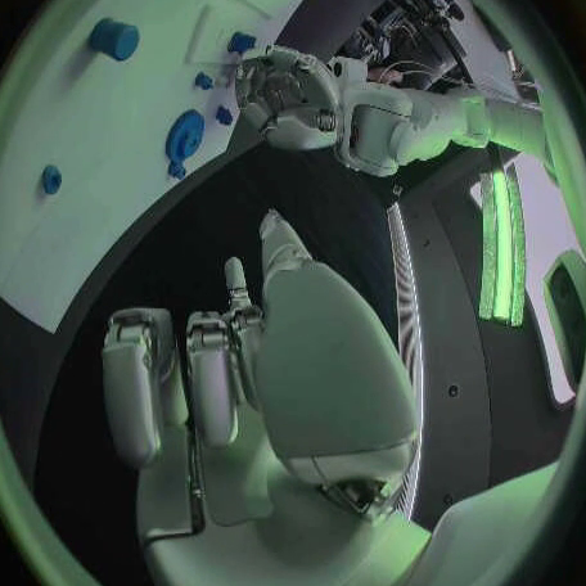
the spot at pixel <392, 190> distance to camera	90 in
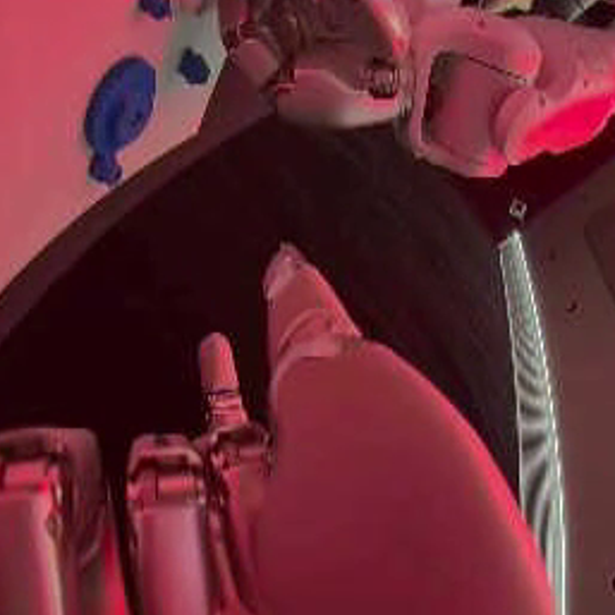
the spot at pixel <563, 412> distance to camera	52 in
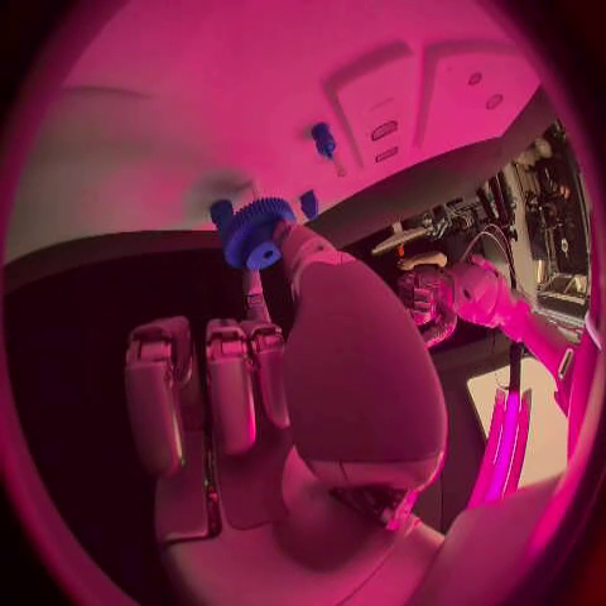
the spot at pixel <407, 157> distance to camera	6 in
